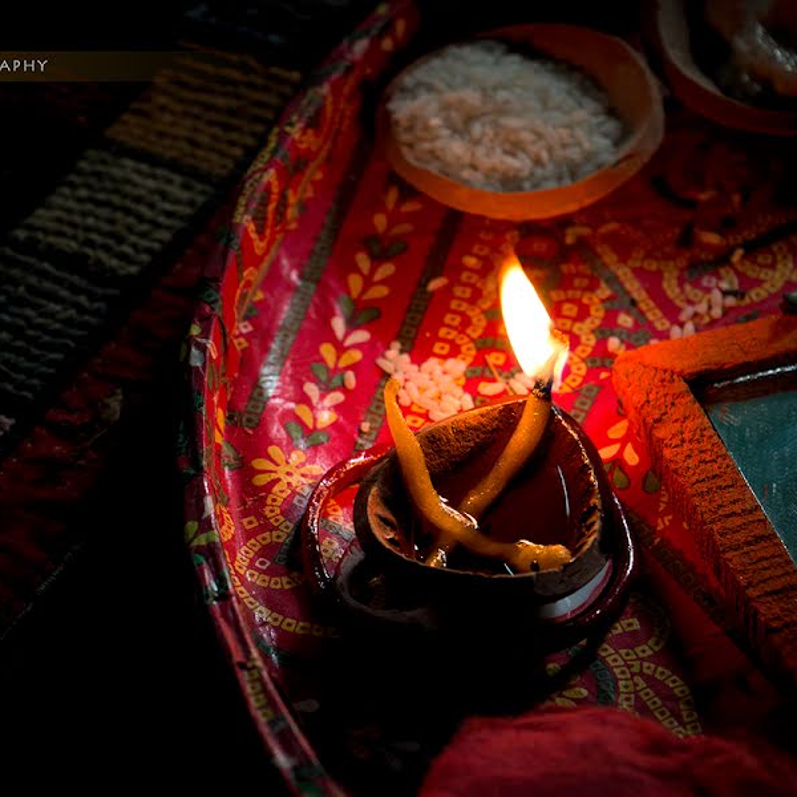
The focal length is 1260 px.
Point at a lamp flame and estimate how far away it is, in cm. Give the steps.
Position in the image: (525, 318)
Endpoints: (508, 255), (538, 371)
Apparent span = √((538 − 508)² + (371 − 255)²) = 120 px
Real span ≈ 2.9 cm
Distance = focal length × real span ÷ apparent span = 1260 × 2.9 ÷ 120 = 30.4 cm
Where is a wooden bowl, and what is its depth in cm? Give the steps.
Position in the image: (575, 194)
Endpoints: (419, 189), (655, 80)
Apparent span = √((655 − 419)² + (189 − 80)²) = 260 px
Real span ≈ 8.1 cm
Distance = focal length × real span ÷ apparent span = 1260 × 8.1 ÷ 260 = 39.3 cm
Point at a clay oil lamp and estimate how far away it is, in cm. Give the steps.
Position in the image: (485, 512)
Endpoints: (419, 628), (565, 342)
Apparent span = √((565 − 419)² + (628 − 342)²) = 321 px
Real span ≈ 7.4 cm
Distance = focal length × real span ÷ apparent span = 1260 × 7.4 ÷ 321 = 29.0 cm
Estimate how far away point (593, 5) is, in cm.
43.1
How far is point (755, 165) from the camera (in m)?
0.403
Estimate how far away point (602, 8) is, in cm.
43.1
